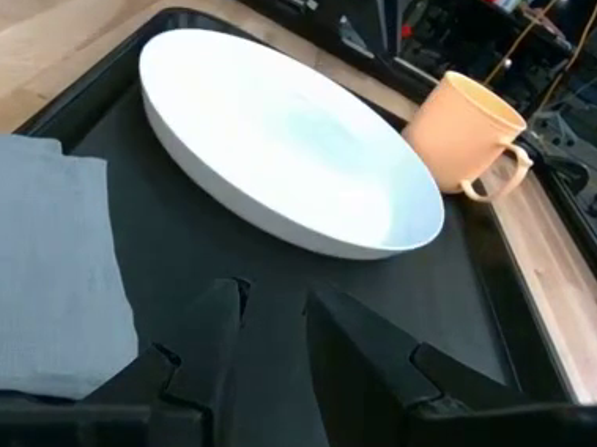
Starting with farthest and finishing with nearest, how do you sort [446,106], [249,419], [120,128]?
[446,106] → [120,128] → [249,419]

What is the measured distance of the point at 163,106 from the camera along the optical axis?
1.095ft

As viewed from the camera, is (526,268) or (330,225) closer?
(330,225)

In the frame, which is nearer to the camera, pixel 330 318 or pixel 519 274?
pixel 330 318

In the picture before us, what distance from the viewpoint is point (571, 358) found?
1.360ft

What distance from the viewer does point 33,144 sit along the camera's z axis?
0.773 ft

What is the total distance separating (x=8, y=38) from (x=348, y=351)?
0.355 meters

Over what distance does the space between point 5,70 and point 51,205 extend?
139 millimetres

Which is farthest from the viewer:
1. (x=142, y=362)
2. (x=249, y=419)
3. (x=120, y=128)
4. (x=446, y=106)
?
(x=446, y=106)

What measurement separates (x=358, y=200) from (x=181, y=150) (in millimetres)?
150

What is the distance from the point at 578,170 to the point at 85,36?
2.150 feet

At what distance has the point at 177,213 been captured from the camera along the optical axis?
28.7 centimetres

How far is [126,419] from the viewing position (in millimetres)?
35

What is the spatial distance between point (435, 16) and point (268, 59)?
11.636 ft

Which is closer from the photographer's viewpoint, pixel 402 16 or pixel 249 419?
pixel 249 419

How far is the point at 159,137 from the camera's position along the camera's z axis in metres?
0.319

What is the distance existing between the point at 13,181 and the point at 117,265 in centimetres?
6.0

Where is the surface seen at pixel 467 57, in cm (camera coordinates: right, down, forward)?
(115.2, -115.1, 371.3)

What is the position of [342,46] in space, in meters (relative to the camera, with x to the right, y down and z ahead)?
(0.055, -0.230, 0.679)

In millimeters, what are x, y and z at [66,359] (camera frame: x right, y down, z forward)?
(-85, 50, 179)

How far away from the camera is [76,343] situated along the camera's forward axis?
0.187 metres

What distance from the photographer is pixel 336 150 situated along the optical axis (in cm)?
44.7

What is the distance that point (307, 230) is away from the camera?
0.986ft
